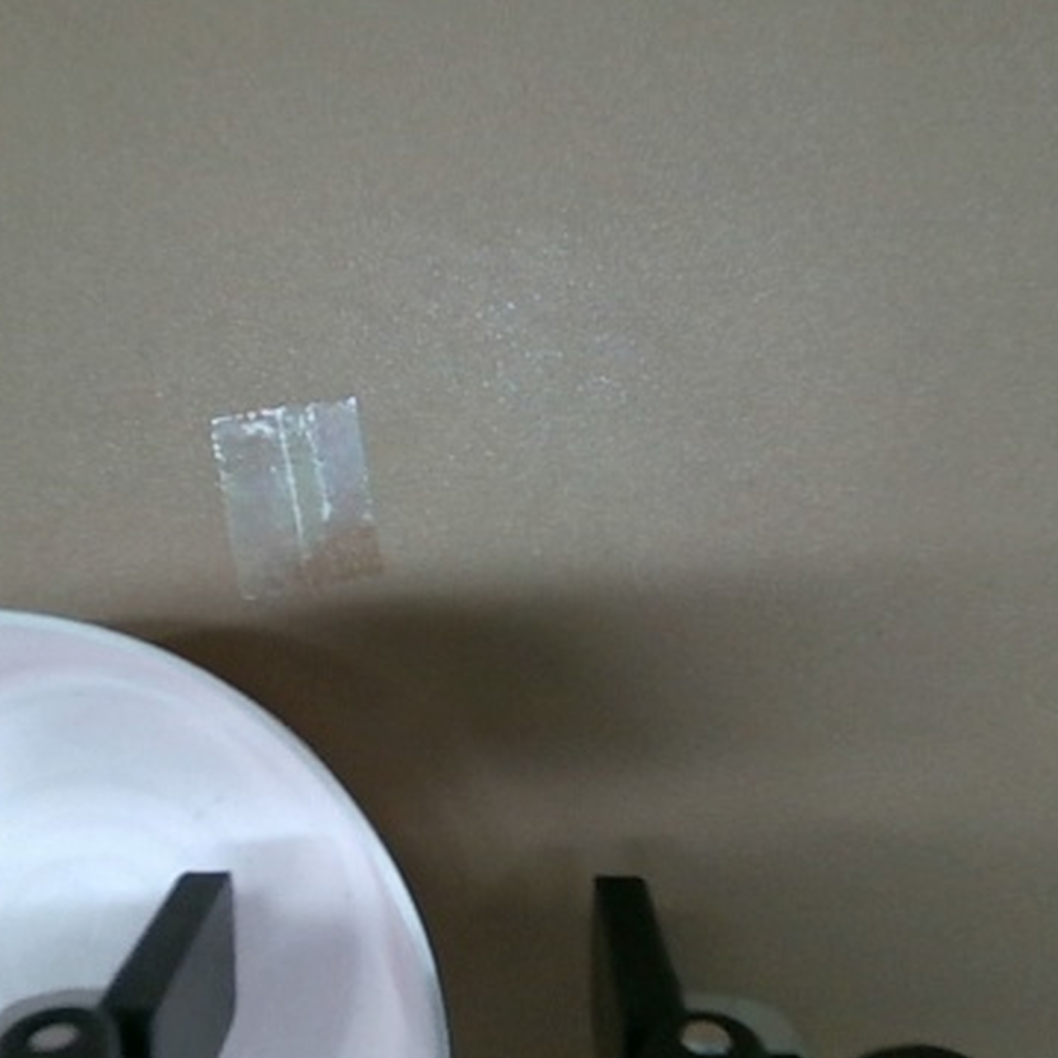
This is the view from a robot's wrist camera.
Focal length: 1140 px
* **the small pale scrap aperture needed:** 23 millimetres
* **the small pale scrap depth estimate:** 185 millimetres
